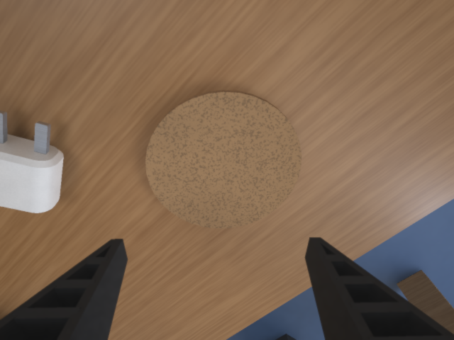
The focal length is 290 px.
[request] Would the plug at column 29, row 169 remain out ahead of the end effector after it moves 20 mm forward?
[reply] yes
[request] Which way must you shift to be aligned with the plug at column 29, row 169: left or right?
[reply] left
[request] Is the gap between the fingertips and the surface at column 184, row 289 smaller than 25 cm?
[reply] yes
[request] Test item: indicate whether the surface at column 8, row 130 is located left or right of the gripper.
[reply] left
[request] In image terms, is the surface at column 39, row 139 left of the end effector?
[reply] yes
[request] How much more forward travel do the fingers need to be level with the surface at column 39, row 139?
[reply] approx. 2.3 in
